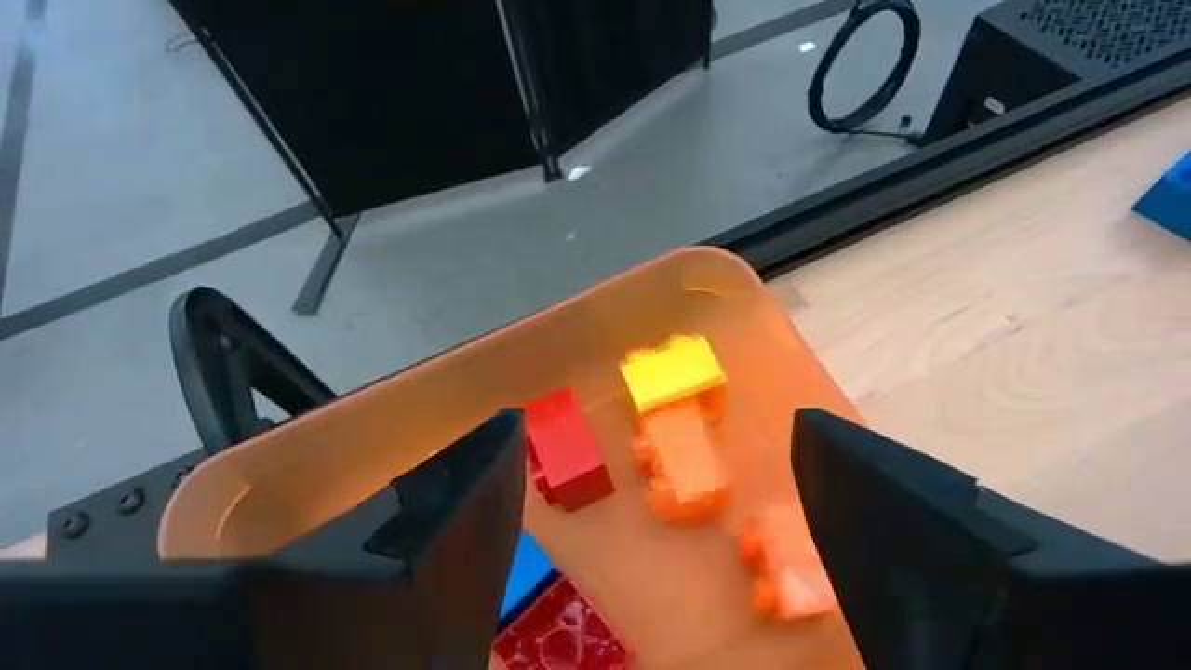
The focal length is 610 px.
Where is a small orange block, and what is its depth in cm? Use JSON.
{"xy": [791, 585], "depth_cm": 16.7}
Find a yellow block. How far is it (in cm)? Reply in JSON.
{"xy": [672, 373], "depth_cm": 20.3}
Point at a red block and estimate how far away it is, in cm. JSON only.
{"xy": [568, 468], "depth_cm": 19.5}
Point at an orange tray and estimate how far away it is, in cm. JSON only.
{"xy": [659, 574], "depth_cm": 20.2}
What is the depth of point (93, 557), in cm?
20.0
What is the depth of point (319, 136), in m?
1.233
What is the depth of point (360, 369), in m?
1.229
